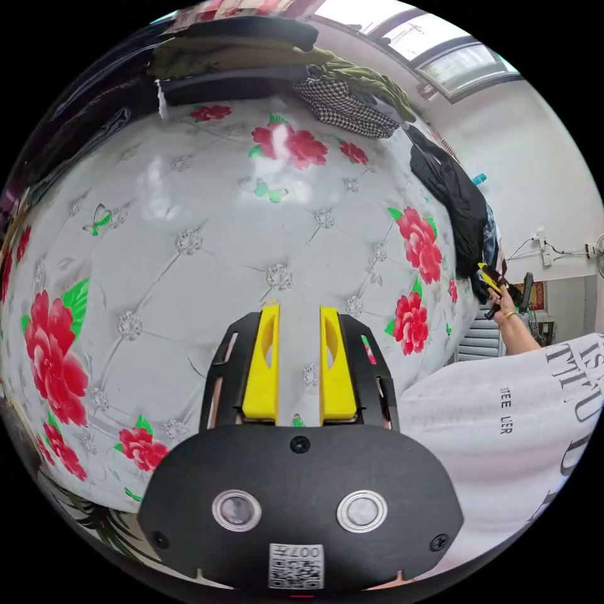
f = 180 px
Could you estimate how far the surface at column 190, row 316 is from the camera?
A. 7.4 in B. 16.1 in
A
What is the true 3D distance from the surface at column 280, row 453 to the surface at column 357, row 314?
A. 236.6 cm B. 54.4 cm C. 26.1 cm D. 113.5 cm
C
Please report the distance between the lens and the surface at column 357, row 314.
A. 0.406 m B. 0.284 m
B
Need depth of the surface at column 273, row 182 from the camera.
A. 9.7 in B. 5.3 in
A
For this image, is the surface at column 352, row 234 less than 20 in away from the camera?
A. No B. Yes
B
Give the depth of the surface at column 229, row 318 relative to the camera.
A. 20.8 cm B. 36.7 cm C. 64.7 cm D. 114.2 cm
A
